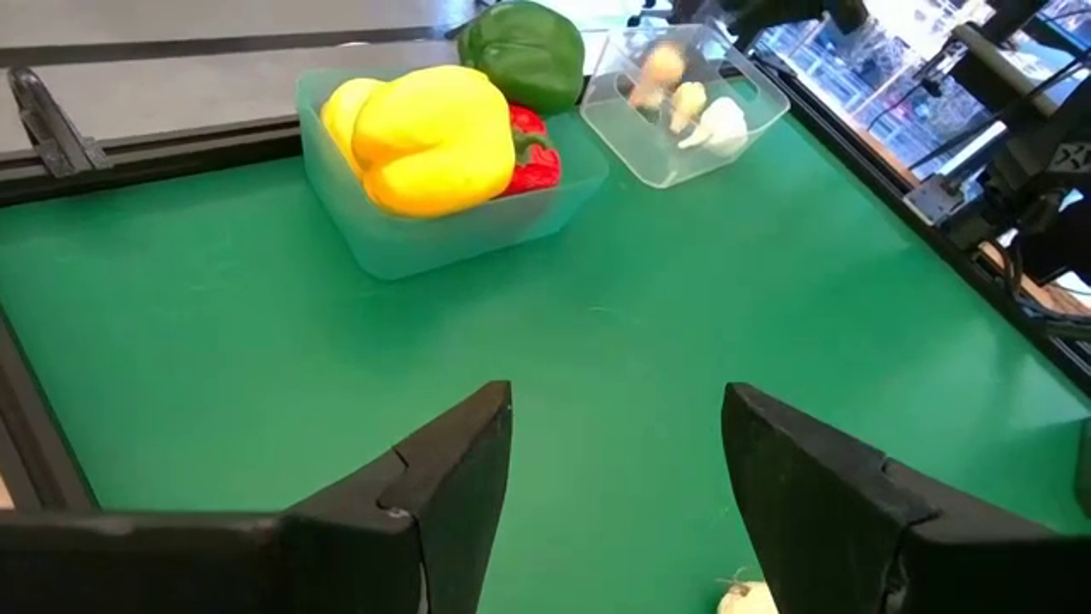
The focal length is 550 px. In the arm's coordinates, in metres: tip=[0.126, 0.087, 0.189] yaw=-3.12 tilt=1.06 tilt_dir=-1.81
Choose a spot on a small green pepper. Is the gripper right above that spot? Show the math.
Small green pepper: at (520, 43)
Going straight down, the gripper lands at: (391, 596)
Gap right in the image ≈ 0.006 m
Gap up in the image ≈ 0.306 m
Image right, in the arm's axes = (cos(yaw), sin(yaw)) = (cos(-3.12), sin(-3.12)) = (-1.000, -0.022)
Image up, in the arm's axes = (-sin(yaw), cos(yaw)) = (0.022, -1.000)
Move = gap right × image right + gap up × image up = 0.006 × (-1.000, -0.022) + 0.306 × (0.022, -1.000) = (0.001, -0.306) m
Goal = tip + move = (0.126, 0.087) + (0.001, -0.306) = (0.127, -0.219) m
Distance to move = √(0.001² + (-0.306)²) = 0.306 m
Lined up (within 0.02 m)? 0.306 ≥ 0.02, so no
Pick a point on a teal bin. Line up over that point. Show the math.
Teal bin: at (403, 246)
Going straight down, the gripper lands at: (391, 596)
Gap right in the image ≈ -0.032 m (as if seen from straight overhead; perspective puts the point's pixel right of the landing spot)
Gap up in the image ≈ 0.177 m
Image right, in the arm's axes = (cos(yaw), sin(yaw)) = (cos(-3.12), sin(-3.12)) = (-1.000, -0.022)
Image up, in the arm's axes = (-sin(yaw), cos(yaw)) = (0.022, -1.000)
Move = gap right × image right + gap up × image up = -0.032 × (-1.000, -0.022) + 0.177 × (0.022, -1.000) = (0.036, -0.176) m
Goal = tip + move = (0.126, 0.087) + (0.036, -0.176) = (0.162, -0.089) m
Distance to move = √(0.036² + (-0.176)²) = 0.180 m
Lined up before moving (within 0.02 m)? 0.180 ≥ 0.02, so no
